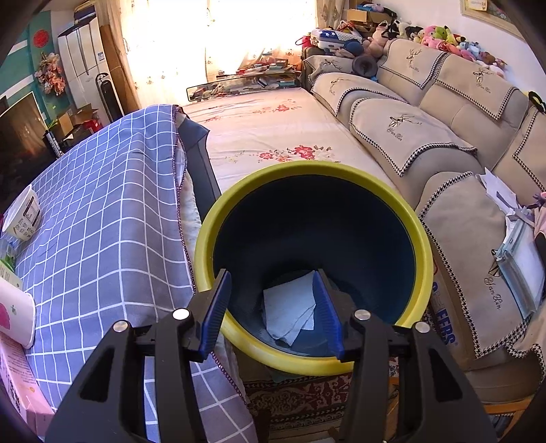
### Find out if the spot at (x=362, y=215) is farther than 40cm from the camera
no

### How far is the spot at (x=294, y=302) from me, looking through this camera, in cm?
In camera coordinates, the spot at (x=294, y=302) has a depth of 38.0cm.

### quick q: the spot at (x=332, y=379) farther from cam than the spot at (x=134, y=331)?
yes

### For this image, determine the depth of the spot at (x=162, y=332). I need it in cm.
Looking through the camera, the spot at (x=162, y=332) is about 6.4cm away.

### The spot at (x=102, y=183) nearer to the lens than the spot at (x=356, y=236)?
yes

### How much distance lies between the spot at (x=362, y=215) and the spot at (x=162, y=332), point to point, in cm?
The actual distance between the spot at (x=362, y=215) and the spot at (x=162, y=332) is close to 25.5cm.

